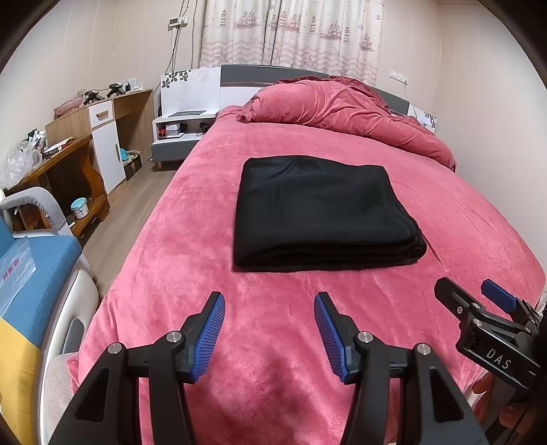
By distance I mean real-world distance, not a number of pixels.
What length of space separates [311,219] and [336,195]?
76 millimetres

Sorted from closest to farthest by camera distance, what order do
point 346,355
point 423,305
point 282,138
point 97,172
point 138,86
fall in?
1. point 346,355
2. point 423,305
3. point 282,138
4. point 97,172
5. point 138,86

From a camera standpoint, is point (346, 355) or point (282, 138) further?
point (282, 138)

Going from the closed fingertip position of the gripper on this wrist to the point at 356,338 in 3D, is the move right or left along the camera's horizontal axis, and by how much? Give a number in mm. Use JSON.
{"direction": "right", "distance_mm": 36}

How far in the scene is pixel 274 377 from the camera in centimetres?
18.5

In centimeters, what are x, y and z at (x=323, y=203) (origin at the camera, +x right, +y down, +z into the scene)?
(7.8, -5.1, 29.8)

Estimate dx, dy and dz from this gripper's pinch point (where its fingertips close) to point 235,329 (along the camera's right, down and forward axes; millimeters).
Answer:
(-39, 69, 93)

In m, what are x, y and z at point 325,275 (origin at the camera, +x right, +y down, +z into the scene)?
(0.081, 0.055, 0.296)

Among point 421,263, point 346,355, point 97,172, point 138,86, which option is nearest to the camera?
point 346,355

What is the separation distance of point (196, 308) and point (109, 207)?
1364mm

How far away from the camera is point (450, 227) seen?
380 millimetres

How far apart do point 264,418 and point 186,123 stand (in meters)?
1.76

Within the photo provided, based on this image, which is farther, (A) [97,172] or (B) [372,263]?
(A) [97,172]

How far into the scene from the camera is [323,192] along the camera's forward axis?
1.029ft

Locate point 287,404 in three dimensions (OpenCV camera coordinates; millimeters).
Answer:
(17, 165, 162)

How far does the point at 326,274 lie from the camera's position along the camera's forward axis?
0.30 metres

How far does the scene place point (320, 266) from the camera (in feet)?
0.97

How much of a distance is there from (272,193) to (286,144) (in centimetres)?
43.5

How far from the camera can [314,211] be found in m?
0.28

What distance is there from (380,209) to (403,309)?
6.33 inches

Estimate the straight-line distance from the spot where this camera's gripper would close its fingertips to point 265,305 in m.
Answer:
0.13

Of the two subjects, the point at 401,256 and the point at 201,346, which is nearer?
the point at 201,346

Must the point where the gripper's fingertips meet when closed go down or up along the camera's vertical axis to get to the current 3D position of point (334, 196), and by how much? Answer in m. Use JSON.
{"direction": "up", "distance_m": 0.099}

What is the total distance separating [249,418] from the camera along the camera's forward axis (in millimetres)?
149

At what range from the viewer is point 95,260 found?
0.81m

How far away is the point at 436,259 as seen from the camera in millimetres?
316

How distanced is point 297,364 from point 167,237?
0.26 meters
